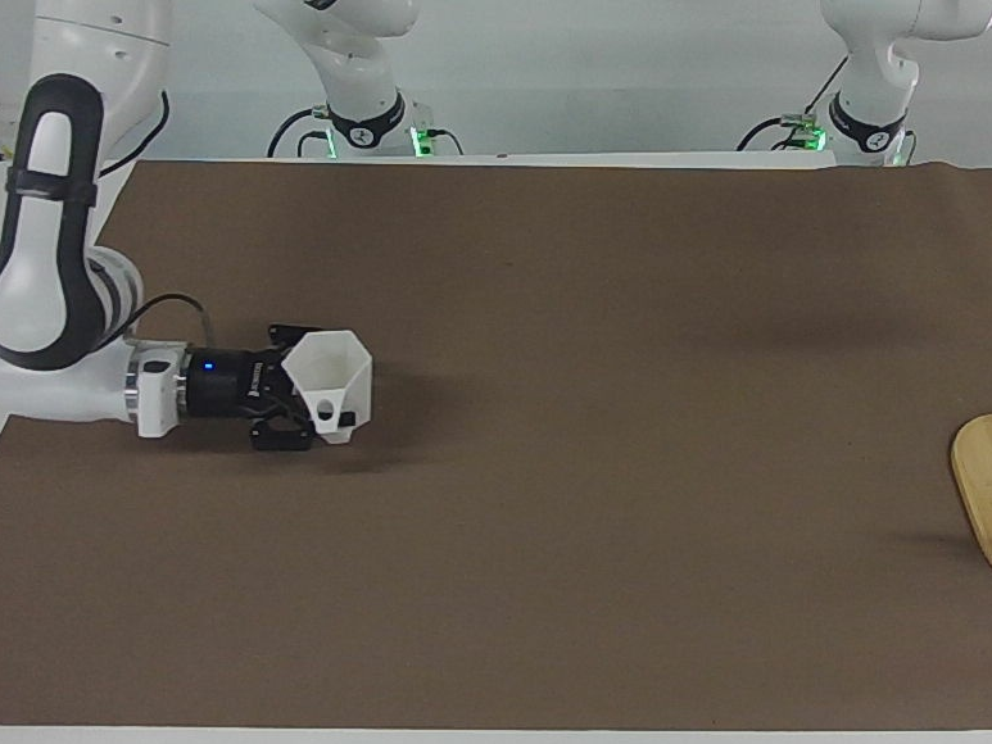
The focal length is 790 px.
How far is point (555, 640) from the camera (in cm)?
83.2
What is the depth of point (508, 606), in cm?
85.1
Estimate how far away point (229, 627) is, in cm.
83.2
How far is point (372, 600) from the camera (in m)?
0.850
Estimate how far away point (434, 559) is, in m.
0.879
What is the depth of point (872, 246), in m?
1.153
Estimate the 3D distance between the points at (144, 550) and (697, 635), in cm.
61.8
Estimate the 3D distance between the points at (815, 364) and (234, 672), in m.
0.758
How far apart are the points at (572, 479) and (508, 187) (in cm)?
49.4
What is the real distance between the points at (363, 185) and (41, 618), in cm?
68.4
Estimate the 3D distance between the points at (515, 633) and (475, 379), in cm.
32.1
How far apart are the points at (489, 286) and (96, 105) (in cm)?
52.5
